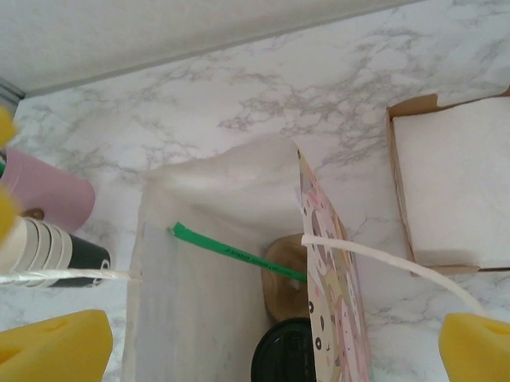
- To aim at the takeout coffee @ x=286, y=367, where should the TCP go, across and up or down?
a: 0.01 m right, 0.17 m down
b: 0.01 m right, 0.17 m up
- a
- Does the brown pulp carrier @ x=282, y=286 lie closer than 0.1 m to the tips of the claw?
a: Yes
b: No
- b
- If we only count the gripper's forward direction, how far is the white paper bag @ x=192, y=282 from the fingertips?
a: 0.10 m
b: 0.20 m
c: 0.14 m
- c
- Report the depth value at the takeout coffee @ x=286, y=367.
a: 0.28 m
b: 0.47 m
- a
- The white paper bag @ x=192, y=282, left or right of the fingertips, and how much?
a: 0.07 m right
b: 0.07 m left
- b
